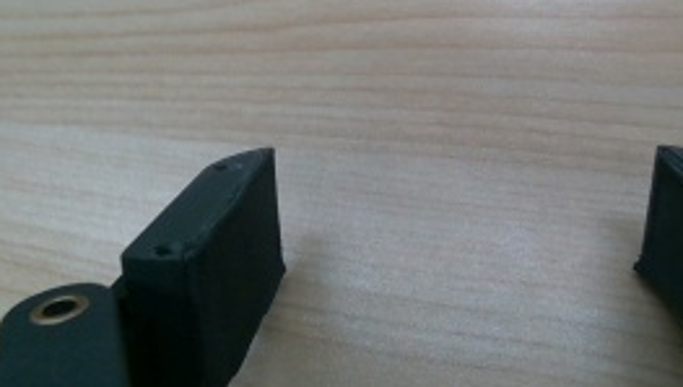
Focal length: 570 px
* **foreground pick, the surface at (580, 27) vs the surface at (632, 375):** the surface at (632, 375)
* **estimated depth of the surface at (541, 144):** 4 in
* **camera depth of the surface at (549, 138):** 4 in
* **lens-to-surface at (185, 224) distance:** 3 in
* **sensor-to-surface at (118, 162) distance:** 5 in
* **the surface at (468, 367) depth:** 4 in
* **the surface at (185, 224) distance from the surface at (549, 138):** 3 in
